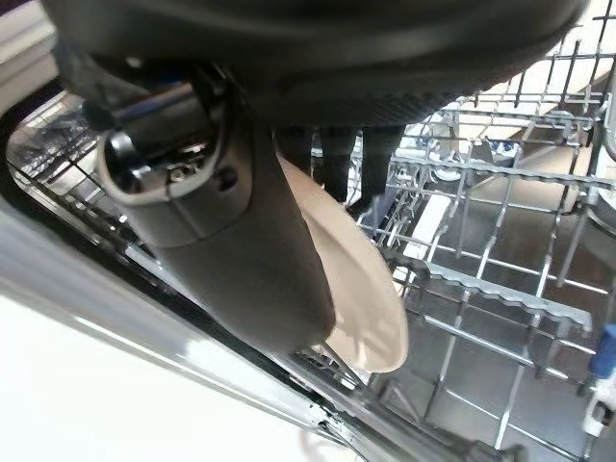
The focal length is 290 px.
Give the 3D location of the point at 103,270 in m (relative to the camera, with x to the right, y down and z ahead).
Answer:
(-0.111, 0.017, 0.158)

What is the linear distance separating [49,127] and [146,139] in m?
0.138

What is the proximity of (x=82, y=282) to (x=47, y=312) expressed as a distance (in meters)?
0.020

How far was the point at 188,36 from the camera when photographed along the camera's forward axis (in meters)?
0.042

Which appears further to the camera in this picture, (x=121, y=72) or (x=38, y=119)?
(x=38, y=119)

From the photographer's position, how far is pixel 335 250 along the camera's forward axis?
0.119 metres

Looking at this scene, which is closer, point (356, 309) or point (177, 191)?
point (177, 191)

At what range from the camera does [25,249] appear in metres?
0.131

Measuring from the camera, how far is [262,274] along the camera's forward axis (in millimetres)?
70

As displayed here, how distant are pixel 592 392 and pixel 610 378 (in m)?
0.012

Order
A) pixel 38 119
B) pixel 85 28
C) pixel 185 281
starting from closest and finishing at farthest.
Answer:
pixel 85 28
pixel 185 281
pixel 38 119

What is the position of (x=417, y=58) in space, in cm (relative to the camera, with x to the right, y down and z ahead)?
(1.7, -2.9, 4.7)

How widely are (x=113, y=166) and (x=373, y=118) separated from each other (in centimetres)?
5.2

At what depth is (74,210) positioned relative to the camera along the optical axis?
5.85 inches

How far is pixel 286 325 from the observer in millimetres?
87

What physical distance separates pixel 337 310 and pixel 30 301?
14.6 cm

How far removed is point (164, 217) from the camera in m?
0.055

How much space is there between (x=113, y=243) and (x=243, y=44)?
6.32 inches

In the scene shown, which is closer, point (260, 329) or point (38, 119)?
point (260, 329)

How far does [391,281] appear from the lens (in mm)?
123

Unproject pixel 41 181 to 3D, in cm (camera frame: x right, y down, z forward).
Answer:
(-13.0, -2.8, 14.1)

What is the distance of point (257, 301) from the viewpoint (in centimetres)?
7.6

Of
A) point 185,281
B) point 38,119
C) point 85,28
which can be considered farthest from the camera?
point 38,119
